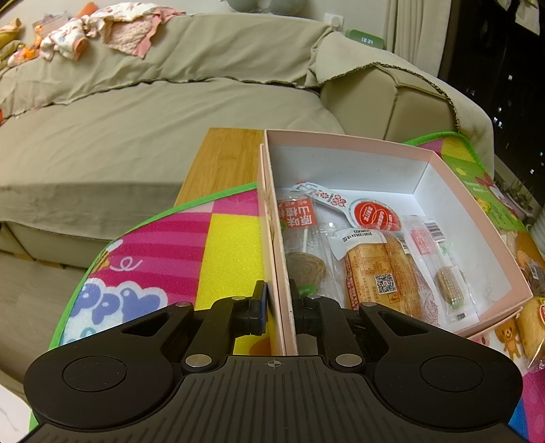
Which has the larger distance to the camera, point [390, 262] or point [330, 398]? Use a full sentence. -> Between point [390, 262] and point [330, 398], the more distant from the lens is point [390, 262].
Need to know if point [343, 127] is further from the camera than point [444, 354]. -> Yes
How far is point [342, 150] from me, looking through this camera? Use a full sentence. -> From the viewpoint of this photo, point [342, 150] is 0.236 meters away.
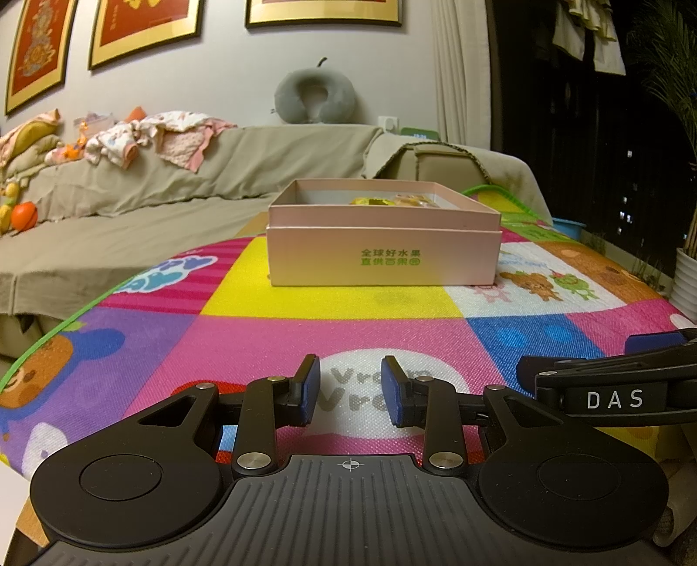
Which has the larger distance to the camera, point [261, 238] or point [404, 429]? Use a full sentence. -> Between point [261, 238] and point [404, 429], the more distant from the lens is point [261, 238].
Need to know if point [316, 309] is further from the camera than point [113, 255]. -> No
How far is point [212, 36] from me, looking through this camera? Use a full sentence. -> From the viewpoint of this photo, point [212, 36] is 1.061 meters away.
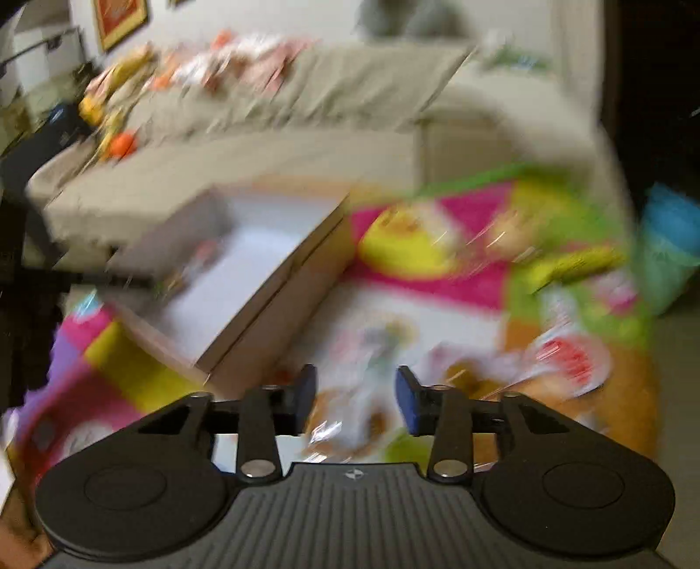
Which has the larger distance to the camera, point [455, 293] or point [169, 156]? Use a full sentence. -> Between point [455, 293] and point [169, 156], the more distant from the lens is point [169, 156].
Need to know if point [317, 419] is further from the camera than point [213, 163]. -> No
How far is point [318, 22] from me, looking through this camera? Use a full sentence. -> From the viewpoint of this photo, point [318, 22] is 0.932 meters away.
